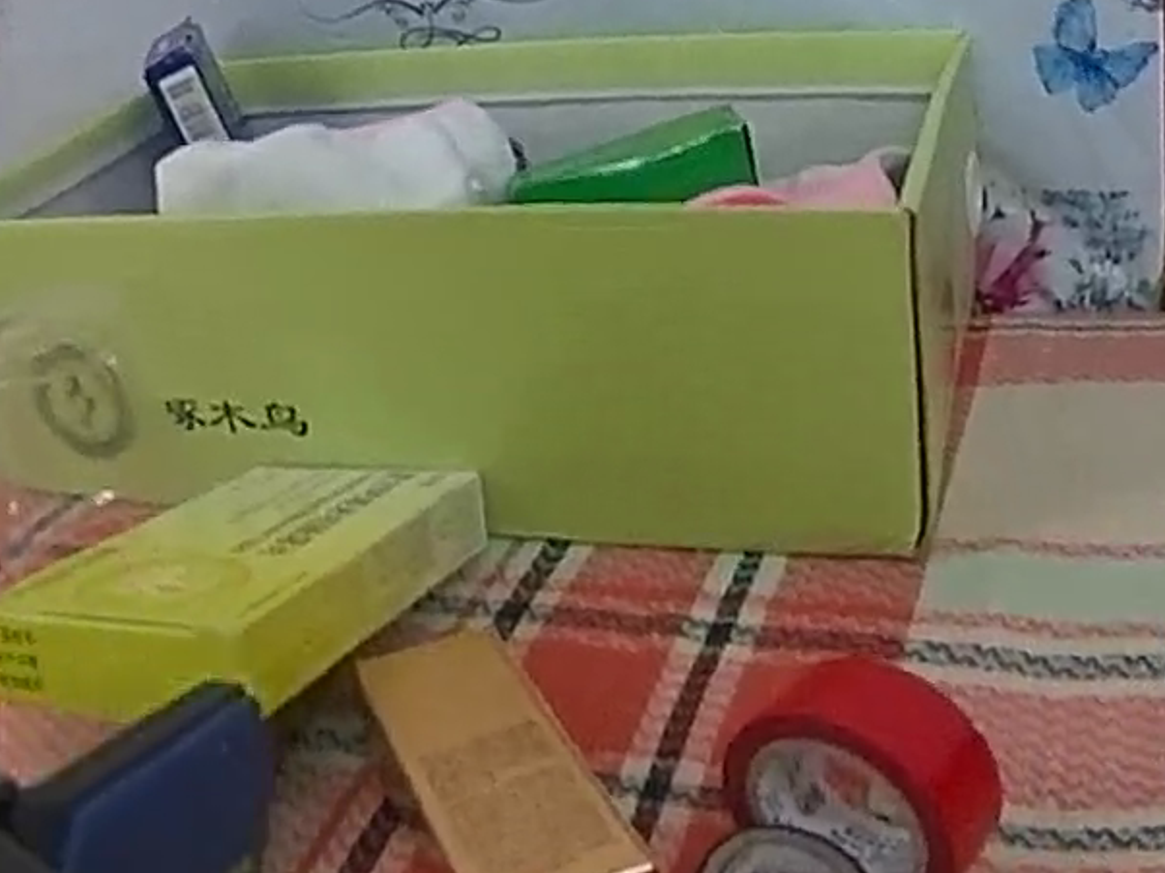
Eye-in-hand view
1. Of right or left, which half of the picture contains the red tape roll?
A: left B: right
B: right
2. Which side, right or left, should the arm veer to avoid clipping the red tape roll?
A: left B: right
A: left
